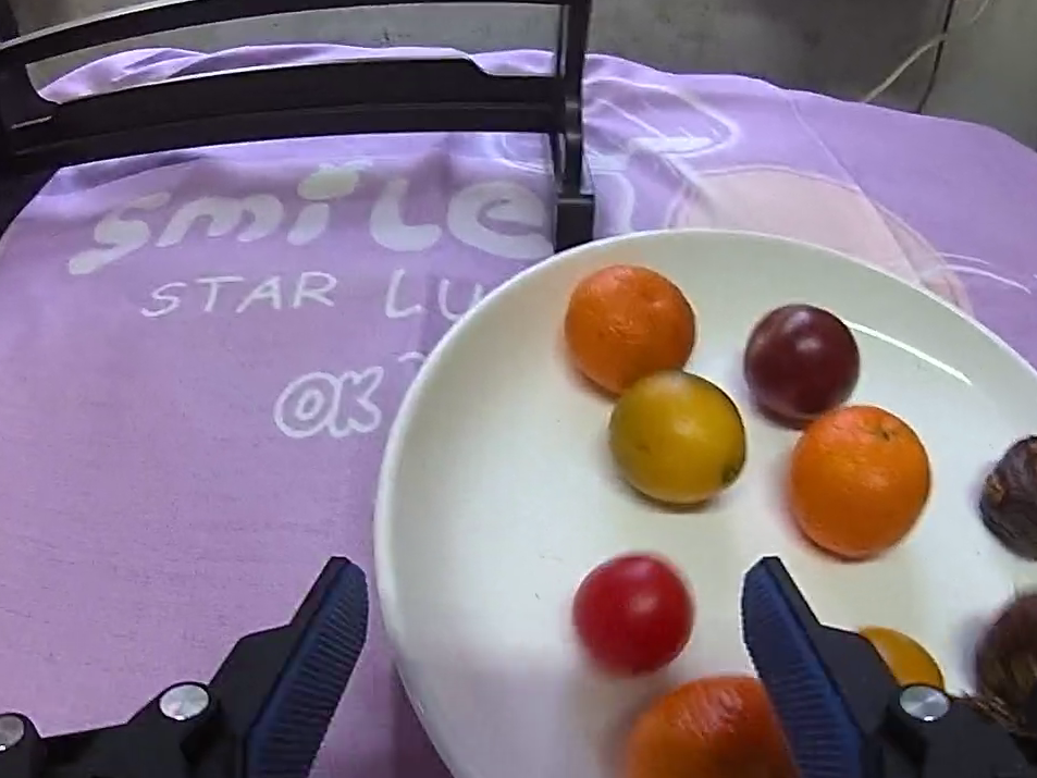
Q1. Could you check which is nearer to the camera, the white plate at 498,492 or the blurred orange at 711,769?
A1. The blurred orange

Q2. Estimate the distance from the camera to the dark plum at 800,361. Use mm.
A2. 206 mm

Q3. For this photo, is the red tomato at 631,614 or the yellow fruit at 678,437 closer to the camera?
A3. The red tomato

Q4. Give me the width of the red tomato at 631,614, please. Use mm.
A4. 28 mm

